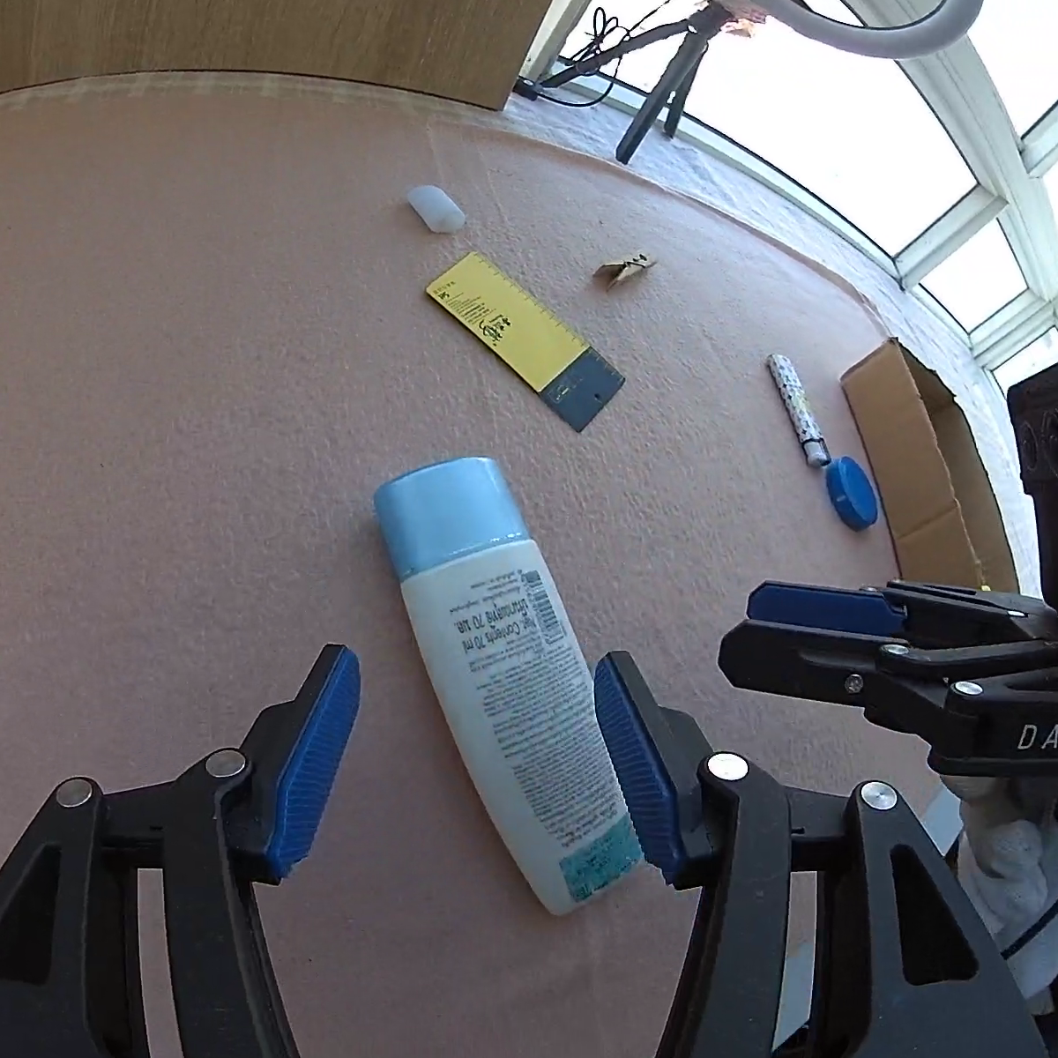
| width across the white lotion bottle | 4.4 cm |
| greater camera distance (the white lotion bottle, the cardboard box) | the cardboard box |
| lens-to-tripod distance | 35.1 cm |
